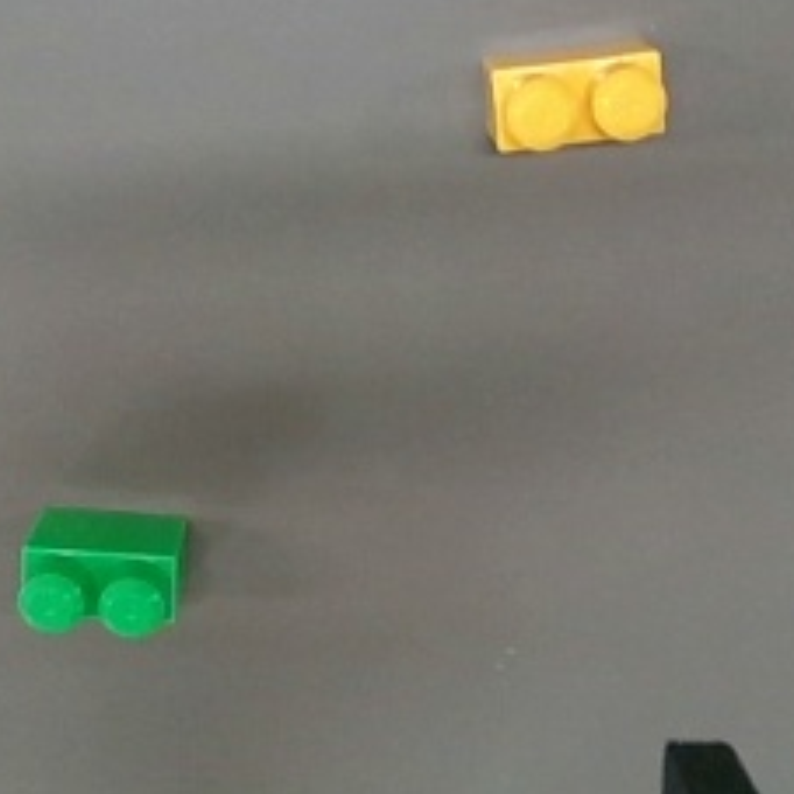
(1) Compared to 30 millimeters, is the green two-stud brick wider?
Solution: yes
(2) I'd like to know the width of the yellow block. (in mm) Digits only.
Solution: 32
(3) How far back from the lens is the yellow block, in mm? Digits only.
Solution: 496
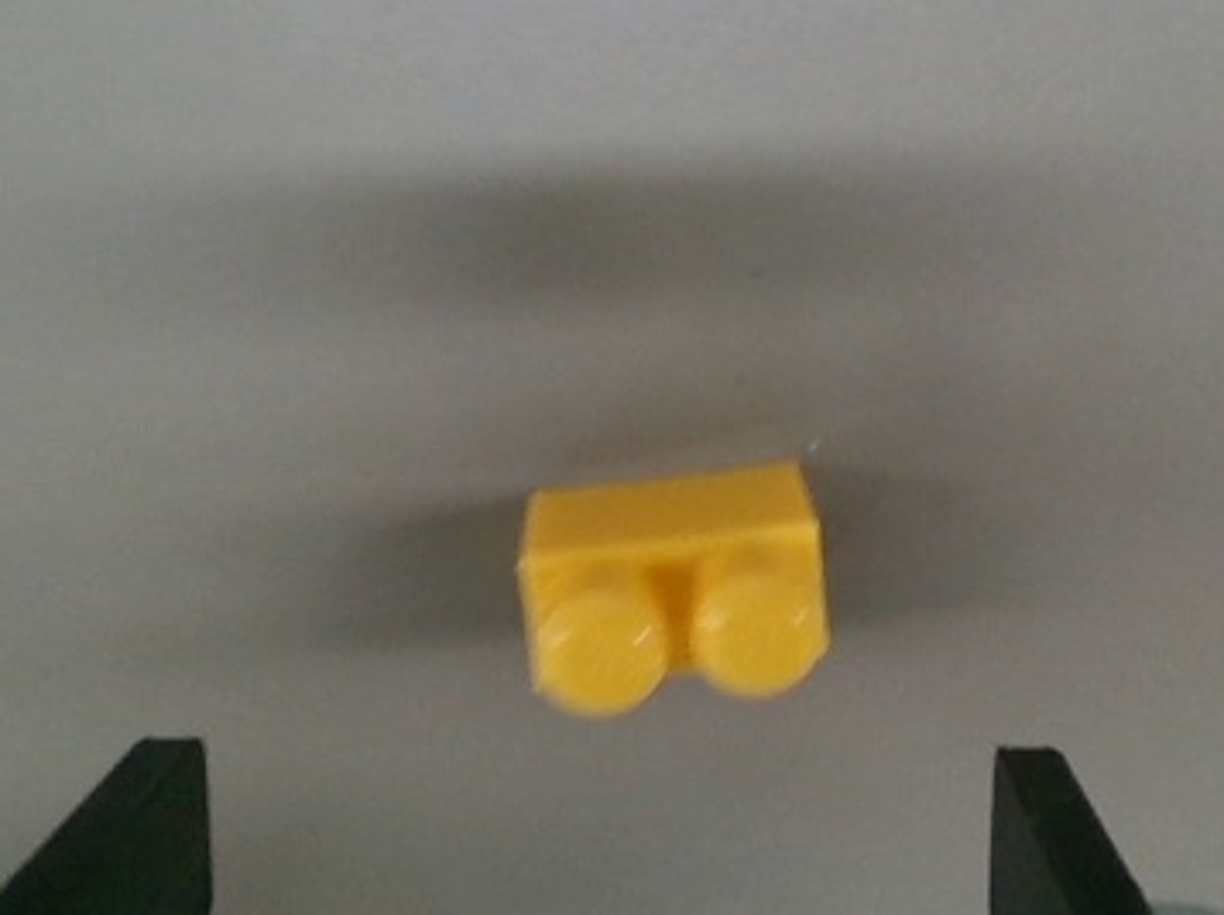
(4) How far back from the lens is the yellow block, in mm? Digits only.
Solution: 279
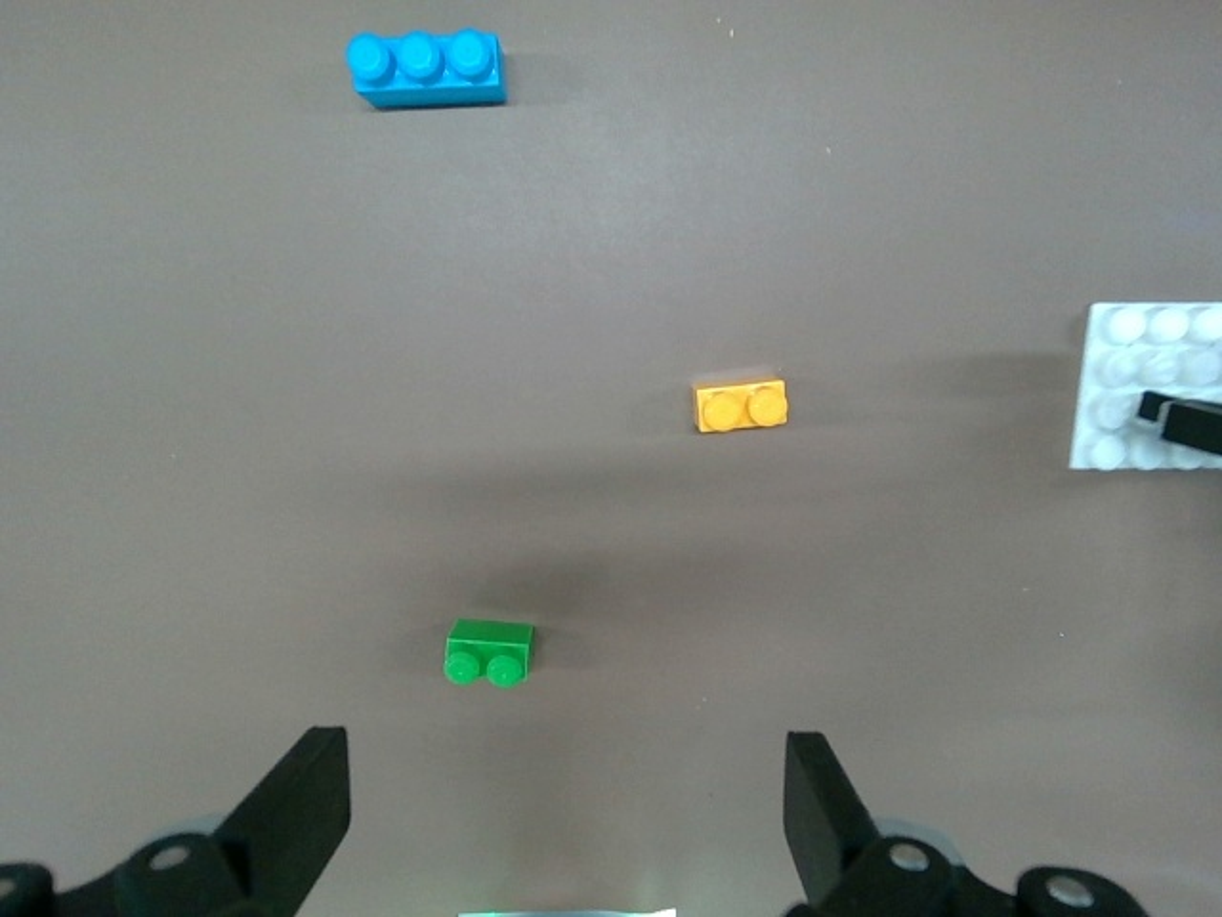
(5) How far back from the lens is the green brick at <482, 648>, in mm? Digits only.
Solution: 568
